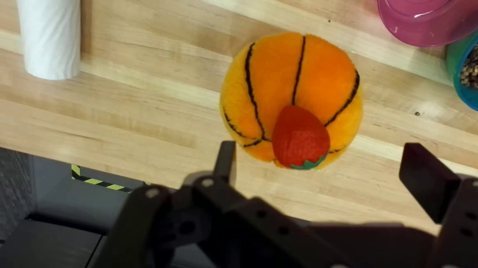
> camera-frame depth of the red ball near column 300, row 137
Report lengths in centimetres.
The camera is 21.5 centimetres from the red ball near column 300, row 137.
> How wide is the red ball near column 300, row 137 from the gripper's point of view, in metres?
Best guess: 0.042 metres.
